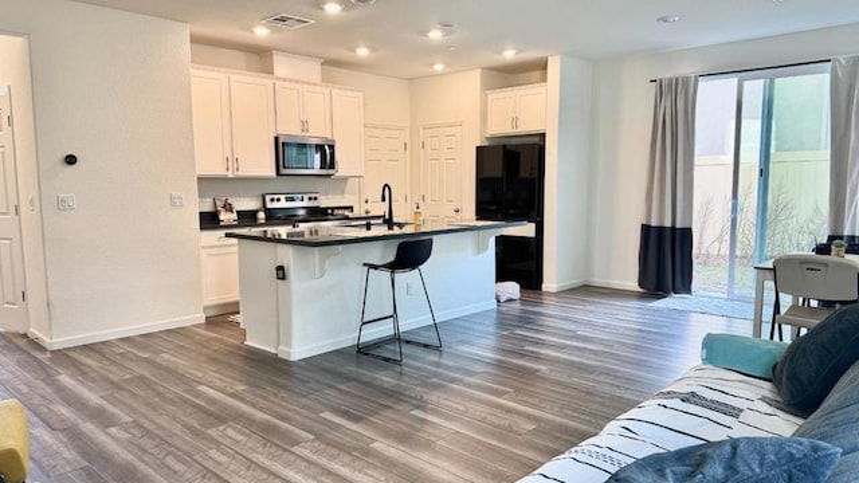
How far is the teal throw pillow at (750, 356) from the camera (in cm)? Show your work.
Edges: (701, 342), (782, 356)
Physical span ≈ 35.4 cm
Span in the image = sqrt((782 - 701)^2 + (356 - 342)^2) = 82 px
Focal length ≈ 580 px
Depth = focal length * physical span / span in the image = 580 * 35.4 / 82 = 250.4 cm
